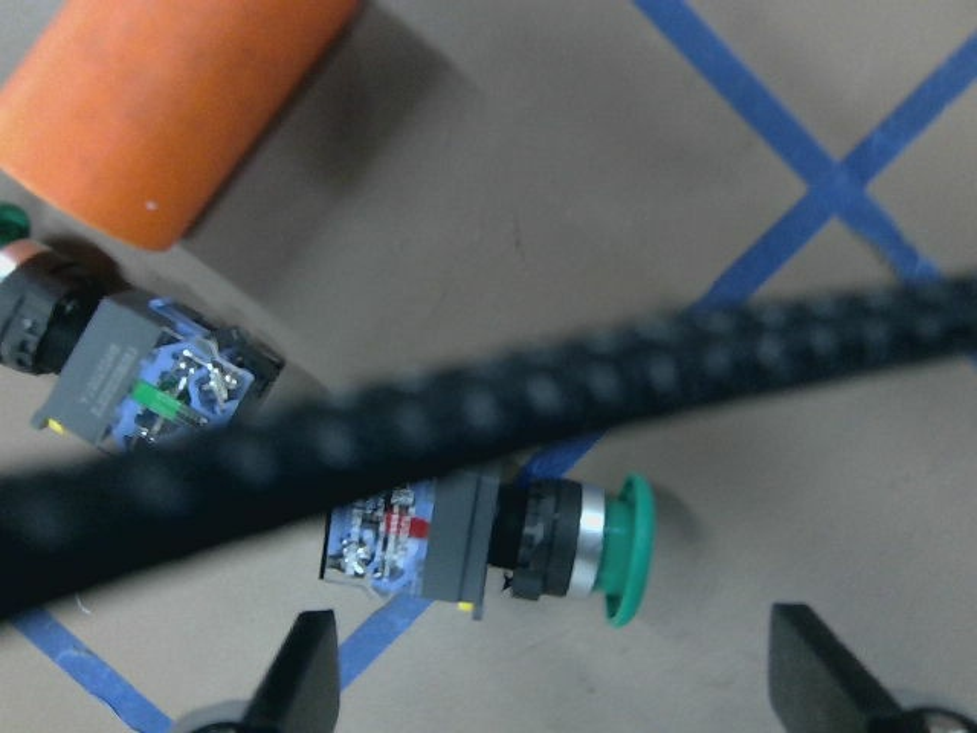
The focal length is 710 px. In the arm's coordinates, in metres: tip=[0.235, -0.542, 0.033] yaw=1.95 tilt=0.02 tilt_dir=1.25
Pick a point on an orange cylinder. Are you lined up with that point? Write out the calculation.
Orange cylinder: at (138, 103)
Spot straight below the gripper: (542, 597)
Gap right in the image ≈ -0.083 m
Gap up in the image ≈ 0.115 m
Image right, in the arm's axes = (cos(yaw), sin(yaw)) = (cos(1.95), sin(1.95)) = (-0.370, 0.929)
Image up, in the arm's axes = (-sin(yaw), cos(yaw)) = (-0.929, -0.370)
Move = gap right × image right + gap up × image up = -0.083 × (-0.370, 0.929) + 0.115 × (-0.929, -0.370) = (-0.076, -0.120) m
Target = tip + move = (0.235, -0.542) + (-0.076, -0.120) = (0.159, -0.662) m
Length of the move = √((-0.076)² + (-0.120)²) = 0.142 m
Lined up (within 0.02 m)? 0.142 ≥ 0.02, so no
